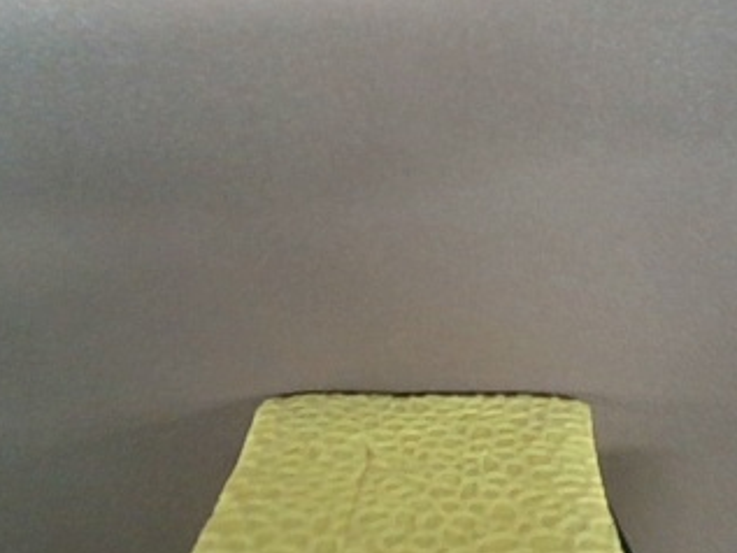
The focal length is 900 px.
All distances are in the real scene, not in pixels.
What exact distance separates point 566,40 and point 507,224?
0.106 feet

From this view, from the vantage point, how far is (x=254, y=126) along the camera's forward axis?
151 millimetres

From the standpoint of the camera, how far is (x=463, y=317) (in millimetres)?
159

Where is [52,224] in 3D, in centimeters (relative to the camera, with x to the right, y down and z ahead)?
(-5.3, -0.9, 16.1)

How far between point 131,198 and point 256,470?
50 millimetres

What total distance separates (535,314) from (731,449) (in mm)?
45

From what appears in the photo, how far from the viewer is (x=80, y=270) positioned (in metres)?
0.16

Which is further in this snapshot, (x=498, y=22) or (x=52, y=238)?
(x=52, y=238)

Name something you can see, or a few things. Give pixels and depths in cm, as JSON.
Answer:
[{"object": "yellow cube", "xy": [408, 544], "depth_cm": 12.1}]

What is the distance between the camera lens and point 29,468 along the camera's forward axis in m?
0.18

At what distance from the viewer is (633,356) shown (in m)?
0.16

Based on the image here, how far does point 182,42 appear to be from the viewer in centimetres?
14.8

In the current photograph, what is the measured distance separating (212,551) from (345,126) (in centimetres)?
6.8

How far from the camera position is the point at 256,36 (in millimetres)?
146

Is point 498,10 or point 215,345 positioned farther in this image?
point 215,345

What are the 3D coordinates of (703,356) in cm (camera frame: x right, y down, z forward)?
(6.0, 1.4, 15.7)

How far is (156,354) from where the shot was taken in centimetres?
16.7

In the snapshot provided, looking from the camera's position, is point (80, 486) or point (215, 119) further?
point (80, 486)
